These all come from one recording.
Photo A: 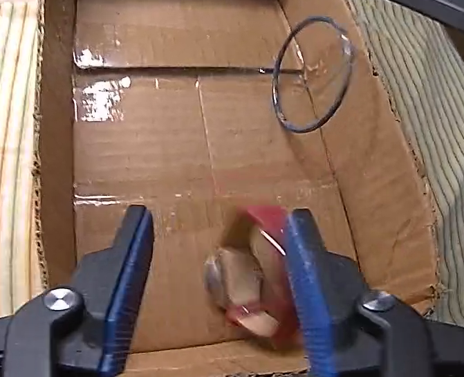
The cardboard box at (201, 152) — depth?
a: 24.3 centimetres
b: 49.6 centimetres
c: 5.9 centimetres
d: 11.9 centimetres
a
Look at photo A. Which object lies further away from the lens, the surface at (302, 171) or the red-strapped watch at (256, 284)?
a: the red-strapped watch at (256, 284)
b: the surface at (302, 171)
b
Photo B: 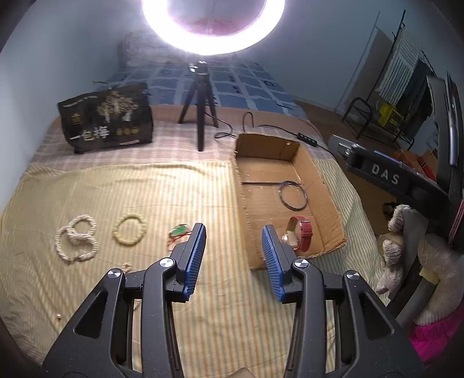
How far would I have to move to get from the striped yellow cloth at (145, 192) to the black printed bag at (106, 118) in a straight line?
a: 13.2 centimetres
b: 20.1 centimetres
b
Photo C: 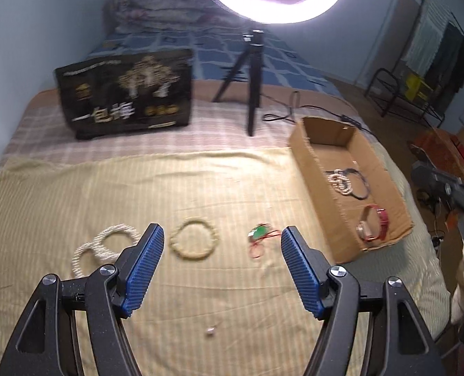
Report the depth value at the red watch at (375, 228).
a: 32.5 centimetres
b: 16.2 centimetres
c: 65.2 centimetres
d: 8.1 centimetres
a
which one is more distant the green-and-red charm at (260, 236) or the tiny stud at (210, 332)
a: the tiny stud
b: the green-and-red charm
b
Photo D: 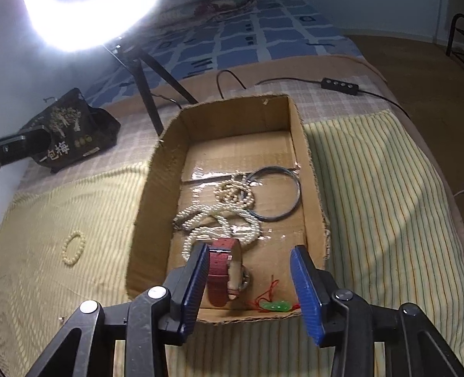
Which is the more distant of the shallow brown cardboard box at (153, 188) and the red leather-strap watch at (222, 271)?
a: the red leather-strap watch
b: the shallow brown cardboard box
b
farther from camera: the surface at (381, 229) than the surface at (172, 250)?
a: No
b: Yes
a
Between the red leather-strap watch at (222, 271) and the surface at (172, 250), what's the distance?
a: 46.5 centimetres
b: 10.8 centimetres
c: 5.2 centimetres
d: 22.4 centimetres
b
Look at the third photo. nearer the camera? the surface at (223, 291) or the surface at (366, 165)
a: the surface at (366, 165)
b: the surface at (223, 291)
b
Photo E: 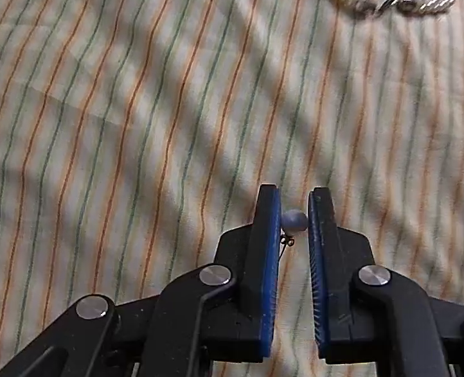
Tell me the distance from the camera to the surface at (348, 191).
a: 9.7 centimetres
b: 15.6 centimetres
b
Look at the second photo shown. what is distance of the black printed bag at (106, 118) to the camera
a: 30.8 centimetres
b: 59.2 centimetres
a
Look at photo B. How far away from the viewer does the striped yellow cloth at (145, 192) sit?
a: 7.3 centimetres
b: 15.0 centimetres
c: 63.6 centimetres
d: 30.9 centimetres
d
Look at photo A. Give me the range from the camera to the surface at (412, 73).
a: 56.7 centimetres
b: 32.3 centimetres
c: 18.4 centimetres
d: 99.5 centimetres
b
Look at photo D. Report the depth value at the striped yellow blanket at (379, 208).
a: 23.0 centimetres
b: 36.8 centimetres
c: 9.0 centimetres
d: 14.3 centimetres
a
